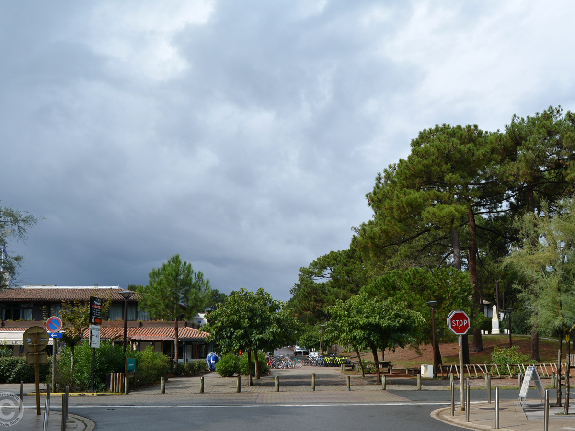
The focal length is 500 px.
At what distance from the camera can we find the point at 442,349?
46.3 m

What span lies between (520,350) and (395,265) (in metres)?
11.6

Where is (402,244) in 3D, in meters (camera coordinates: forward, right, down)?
(40.47, 9.26, 2.37)

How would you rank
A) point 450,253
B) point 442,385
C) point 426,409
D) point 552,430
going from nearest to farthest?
point 552,430 < point 426,409 < point 442,385 < point 450,253

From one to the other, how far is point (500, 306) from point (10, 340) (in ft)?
175

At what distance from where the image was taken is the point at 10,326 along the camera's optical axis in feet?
149

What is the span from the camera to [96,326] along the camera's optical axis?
71.2 feet

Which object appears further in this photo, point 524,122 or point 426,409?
point 524,122

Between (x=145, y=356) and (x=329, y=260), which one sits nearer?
(x=145, y=356)

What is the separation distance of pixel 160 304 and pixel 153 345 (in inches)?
279

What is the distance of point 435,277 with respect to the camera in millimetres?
30518

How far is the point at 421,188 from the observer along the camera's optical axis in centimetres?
3560

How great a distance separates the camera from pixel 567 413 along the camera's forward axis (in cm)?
1334

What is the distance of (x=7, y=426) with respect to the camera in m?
11.6

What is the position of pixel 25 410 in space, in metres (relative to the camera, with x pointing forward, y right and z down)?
(15.31, -8.02, 5.98)

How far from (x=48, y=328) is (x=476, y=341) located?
106 feet

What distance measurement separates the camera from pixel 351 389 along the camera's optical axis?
22906mm

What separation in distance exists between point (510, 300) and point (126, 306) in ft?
153

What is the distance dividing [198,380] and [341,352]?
130ft

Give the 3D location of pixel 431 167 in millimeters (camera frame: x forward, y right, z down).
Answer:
(34073, 9734, -3253)

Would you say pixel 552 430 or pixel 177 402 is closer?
pixel 552 430

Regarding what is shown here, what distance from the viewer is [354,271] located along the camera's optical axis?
58.2 meters

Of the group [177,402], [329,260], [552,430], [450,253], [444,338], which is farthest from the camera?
[329,260]
